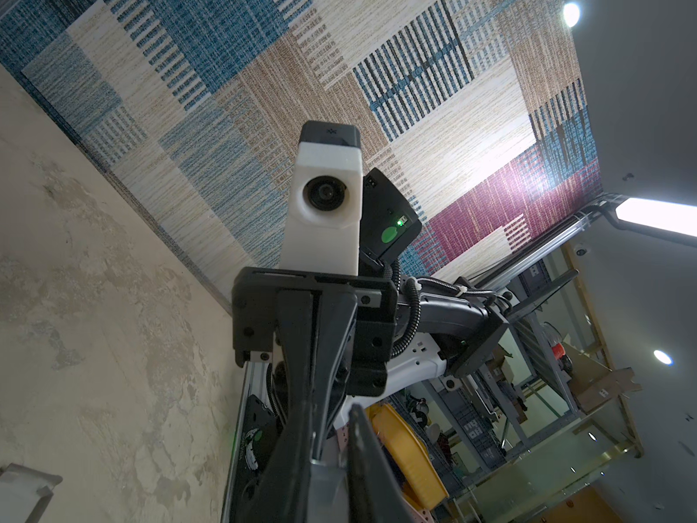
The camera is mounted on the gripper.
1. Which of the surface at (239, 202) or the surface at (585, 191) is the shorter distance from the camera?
The surface at (239, 202)
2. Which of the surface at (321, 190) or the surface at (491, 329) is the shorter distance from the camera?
The surface at (321, 190)
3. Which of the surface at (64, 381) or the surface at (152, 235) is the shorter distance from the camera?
The surface at (64, 381)
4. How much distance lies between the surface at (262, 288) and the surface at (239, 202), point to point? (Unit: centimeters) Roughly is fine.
52 centimetres
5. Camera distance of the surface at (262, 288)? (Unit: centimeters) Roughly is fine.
17 centimetres
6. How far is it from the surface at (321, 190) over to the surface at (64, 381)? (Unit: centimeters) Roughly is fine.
34 centimetres
